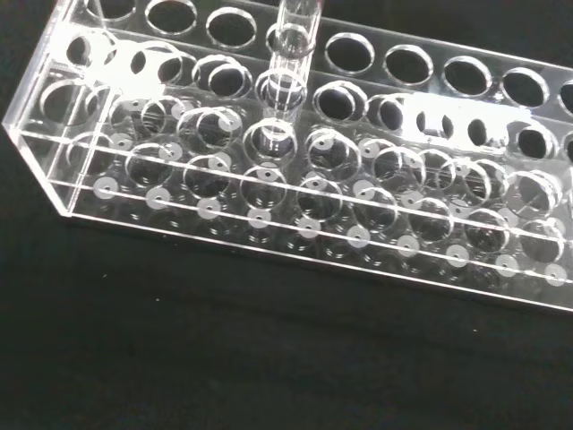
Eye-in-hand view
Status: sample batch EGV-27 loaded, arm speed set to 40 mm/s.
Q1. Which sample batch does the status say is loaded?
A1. EGV-27

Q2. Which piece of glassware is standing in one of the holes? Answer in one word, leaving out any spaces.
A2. Tube

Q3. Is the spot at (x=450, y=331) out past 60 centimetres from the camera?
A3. nope

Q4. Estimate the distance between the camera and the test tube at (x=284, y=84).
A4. about 22.0 centimetres

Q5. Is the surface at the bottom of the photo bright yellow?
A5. No, it's black

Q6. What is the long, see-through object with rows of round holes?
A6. A test tube rack

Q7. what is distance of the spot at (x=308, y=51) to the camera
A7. about 21.3 centimetres

